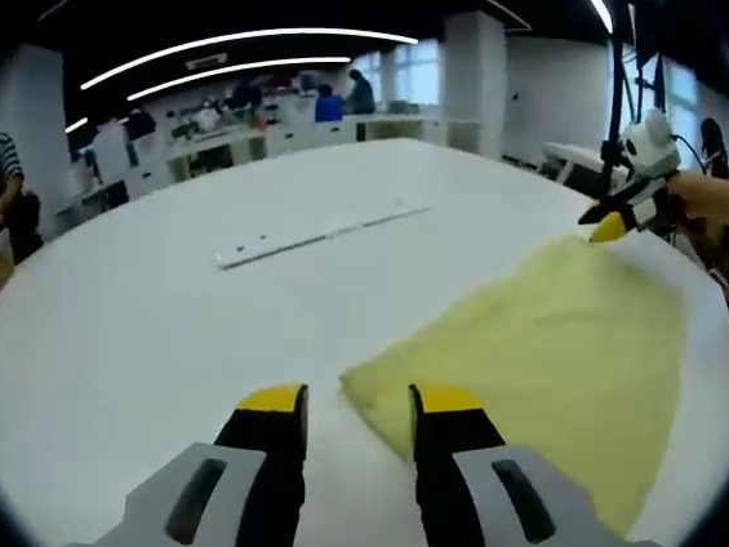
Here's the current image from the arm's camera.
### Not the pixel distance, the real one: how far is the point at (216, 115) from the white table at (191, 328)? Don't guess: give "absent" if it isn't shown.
Around 558.6 centimeters

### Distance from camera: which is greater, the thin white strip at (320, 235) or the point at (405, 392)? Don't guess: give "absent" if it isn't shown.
The thin white strip at (320, 235)

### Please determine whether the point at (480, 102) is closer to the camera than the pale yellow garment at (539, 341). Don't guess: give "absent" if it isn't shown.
No

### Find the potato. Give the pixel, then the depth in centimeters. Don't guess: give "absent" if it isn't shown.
absent

